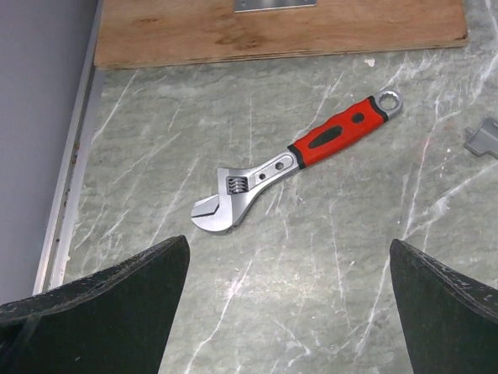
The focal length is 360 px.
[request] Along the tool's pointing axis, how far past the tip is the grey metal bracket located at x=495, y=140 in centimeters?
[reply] about 20.7 cm
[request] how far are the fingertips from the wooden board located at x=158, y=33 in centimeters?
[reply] about 40.3 cm
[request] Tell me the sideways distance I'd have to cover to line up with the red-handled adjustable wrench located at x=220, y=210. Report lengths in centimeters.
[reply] left 7.9 cm
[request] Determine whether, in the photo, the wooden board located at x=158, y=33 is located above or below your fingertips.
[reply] above
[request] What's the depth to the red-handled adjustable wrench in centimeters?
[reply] about 37.0 cm
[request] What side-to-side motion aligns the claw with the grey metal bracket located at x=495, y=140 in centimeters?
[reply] right 20.3 cm
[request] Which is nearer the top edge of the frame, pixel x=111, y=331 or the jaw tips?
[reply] the jaw tips
